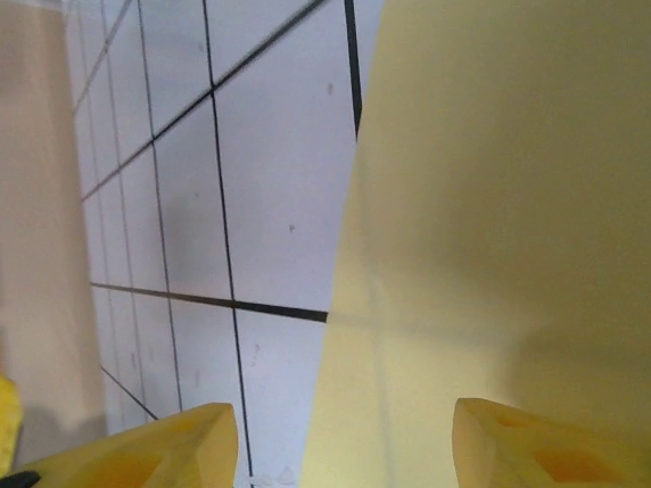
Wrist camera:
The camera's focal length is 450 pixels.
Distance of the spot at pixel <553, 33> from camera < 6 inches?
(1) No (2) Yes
2

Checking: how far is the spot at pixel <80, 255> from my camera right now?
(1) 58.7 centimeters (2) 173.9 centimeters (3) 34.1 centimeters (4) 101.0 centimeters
1

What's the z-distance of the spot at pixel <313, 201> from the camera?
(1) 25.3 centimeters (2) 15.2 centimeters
2

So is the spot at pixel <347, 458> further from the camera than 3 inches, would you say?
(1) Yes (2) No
1

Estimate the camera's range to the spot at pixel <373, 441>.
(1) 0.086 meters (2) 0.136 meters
2

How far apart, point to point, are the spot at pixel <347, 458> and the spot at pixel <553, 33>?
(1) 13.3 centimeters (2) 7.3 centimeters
1

